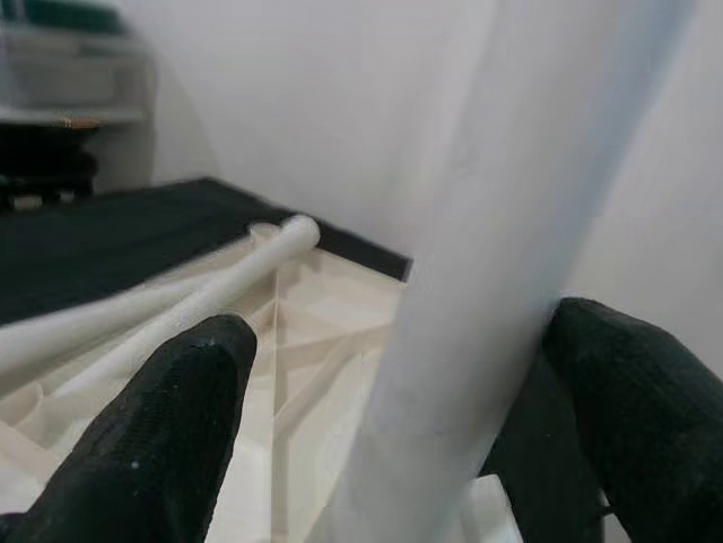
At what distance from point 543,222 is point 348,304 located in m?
0.508

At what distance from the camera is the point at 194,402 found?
0.236ft

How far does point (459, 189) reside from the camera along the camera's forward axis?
8.5cm

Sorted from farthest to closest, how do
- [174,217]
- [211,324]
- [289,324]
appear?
[174,217], [289,324], [211,324]

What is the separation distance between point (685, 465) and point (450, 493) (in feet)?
0.195

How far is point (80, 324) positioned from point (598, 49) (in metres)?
0.441

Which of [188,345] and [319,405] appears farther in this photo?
[319,405]

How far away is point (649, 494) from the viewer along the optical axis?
66 millimetres

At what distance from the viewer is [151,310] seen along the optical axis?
454 mm

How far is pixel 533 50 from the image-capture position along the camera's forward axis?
70mm

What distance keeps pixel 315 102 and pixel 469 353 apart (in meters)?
0.819

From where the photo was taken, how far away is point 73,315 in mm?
403

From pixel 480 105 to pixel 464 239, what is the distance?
0.024m

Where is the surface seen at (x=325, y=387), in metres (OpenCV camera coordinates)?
(-0.036, 0.108, 0.440)

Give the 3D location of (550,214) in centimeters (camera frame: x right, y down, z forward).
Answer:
(3.2, -1.0, 8.0)

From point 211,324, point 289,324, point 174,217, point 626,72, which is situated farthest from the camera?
point 174,217

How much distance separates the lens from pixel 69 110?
0.877 metres

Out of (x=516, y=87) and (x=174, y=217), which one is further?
(x=174, y=217)

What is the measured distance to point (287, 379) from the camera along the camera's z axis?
0.436m

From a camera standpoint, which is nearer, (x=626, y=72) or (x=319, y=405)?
(x=626, y=72)

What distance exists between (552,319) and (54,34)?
1028 millimetres

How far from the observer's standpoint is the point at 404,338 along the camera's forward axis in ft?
0.321

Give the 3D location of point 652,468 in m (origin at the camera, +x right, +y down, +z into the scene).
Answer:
(0.041, 0.028, 0.065)
